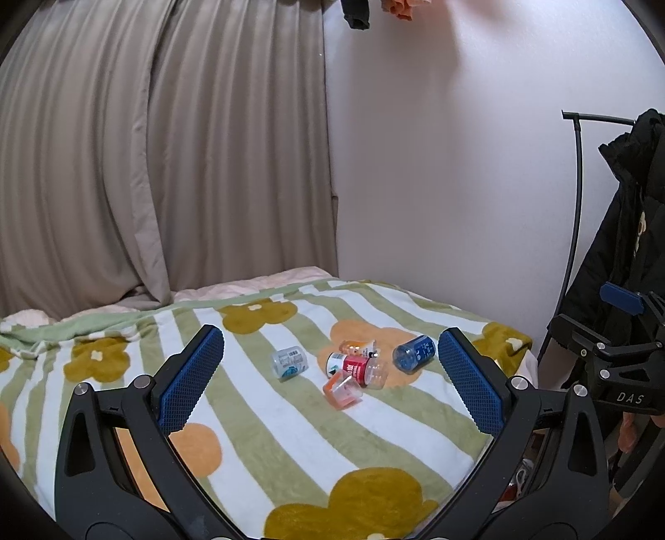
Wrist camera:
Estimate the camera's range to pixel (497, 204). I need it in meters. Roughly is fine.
That's 0.68 meters.

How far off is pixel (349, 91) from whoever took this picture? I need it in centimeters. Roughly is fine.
110 centimeters, roughly.

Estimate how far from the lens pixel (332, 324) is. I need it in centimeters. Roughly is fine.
The camera is 71 centimeters from pixel (332, 324).

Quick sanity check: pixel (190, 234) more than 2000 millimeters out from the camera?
No

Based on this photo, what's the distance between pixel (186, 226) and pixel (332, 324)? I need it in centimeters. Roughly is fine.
About 80 centimeters apart.

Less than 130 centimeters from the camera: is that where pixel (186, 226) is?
Yes

